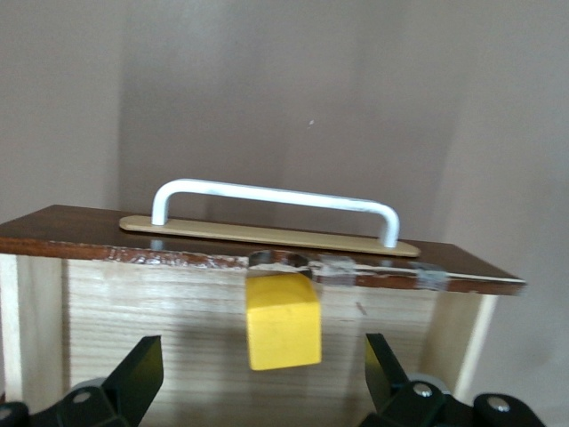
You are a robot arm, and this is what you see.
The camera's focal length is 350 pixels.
Operator: In a mirrored, selfie-style preview of this shot, which way from the white handle is the yellow block at 283,304: right or left?
Robot: Left.
Operator: Would a line sliding down from the top of the photo reach the yellow block at 283,304 before the white handle?
Robot: No.
Operator: To push the yellow block at 283,304 closer to the white handle, which way in the camera image should the gripper shove it, right or left?
Robot: Left.
